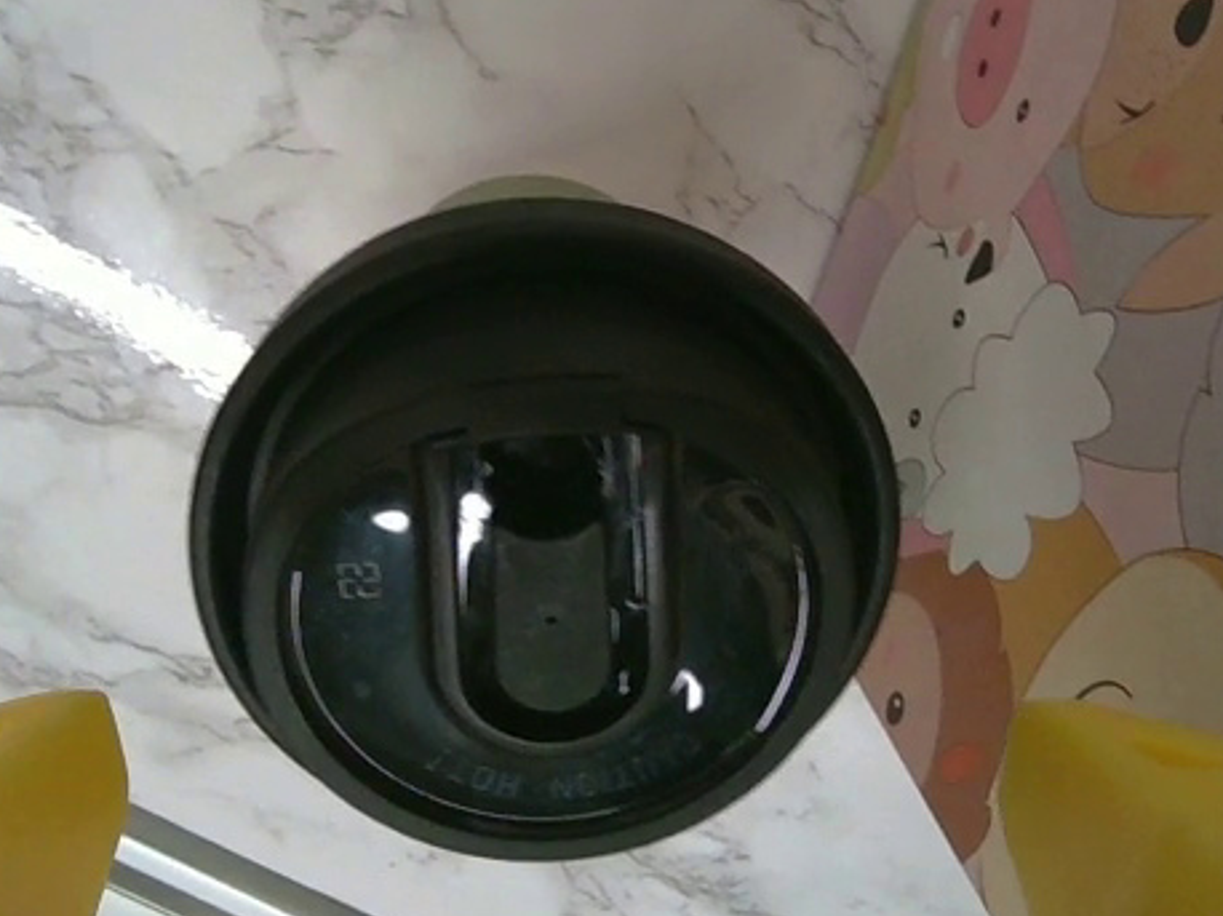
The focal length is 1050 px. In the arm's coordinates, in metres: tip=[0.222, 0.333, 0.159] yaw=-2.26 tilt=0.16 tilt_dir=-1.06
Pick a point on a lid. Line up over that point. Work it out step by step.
Lid: at (546, 527)
Going straight down, the gripper lands at: (552, 606)
Gap right in the picture ≈ 0.000 m
Gap up in the picture ≈ 0.010 m
Picture right, in the arm's axes = (cos(yaw), sin(yaw)) = (cos(-2.26), sin(-2.26)) = (-0.636, -0.772)
Picture up, in the arm's axes = (-sin(yaw), cos(yaw)) = (0.772, -0.636)
Move = gap right × picture right + gap up × picture up = 0.000 × (-0.636, -0.772) + 0.010 × (0.772, -0.636) = (0.008, -0.006) m
Target = tip + move = (0.222, 0.333) + (0.008, -0.006) = (0.230, 0.327) m
Distance to move = √(0.008² + (-0.006)²) = 0.010 m
Already lined up (within 0.02 m)? 0.010 < 0.02, so yes
